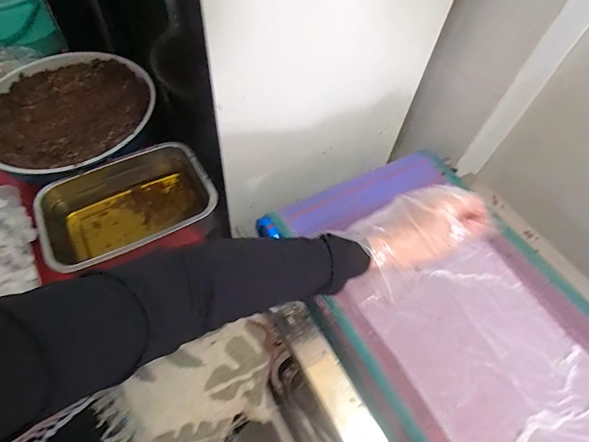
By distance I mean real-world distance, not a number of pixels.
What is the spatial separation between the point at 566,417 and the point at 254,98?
497 mm

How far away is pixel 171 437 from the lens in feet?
1.304

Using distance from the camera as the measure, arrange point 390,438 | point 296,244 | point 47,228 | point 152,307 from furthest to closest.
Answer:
1. point 47,228
2. point 390,438
3. point 296,244
4. point 152,307

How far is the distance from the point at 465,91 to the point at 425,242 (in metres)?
0.430

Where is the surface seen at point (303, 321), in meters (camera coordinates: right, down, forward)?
(0.009, 0.123, 0.448)

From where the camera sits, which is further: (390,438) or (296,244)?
(390,438)

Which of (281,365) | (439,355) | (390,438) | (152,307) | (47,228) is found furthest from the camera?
(281,365)

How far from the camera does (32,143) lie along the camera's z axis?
0.534 meters

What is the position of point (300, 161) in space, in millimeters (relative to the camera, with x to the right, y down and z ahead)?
(8, -102, 623)

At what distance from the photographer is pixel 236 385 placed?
1.440 ft

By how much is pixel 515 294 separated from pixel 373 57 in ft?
1.236

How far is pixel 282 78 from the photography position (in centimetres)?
48.4

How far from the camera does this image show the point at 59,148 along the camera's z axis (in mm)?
548

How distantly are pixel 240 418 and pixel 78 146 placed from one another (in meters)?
0.469

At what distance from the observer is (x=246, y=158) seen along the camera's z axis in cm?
54.2

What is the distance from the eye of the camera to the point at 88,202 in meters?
0.494

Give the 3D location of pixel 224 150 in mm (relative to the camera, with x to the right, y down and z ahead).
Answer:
(-99, -98, 499)

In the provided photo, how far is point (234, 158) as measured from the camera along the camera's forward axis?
20.64 inches

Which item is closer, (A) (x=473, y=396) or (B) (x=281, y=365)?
(A) (x=473, y=396)

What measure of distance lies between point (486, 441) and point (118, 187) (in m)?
0.537

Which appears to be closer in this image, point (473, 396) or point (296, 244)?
point (296, 244)

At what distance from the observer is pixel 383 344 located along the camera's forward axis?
0.424 meters

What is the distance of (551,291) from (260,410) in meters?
0.399
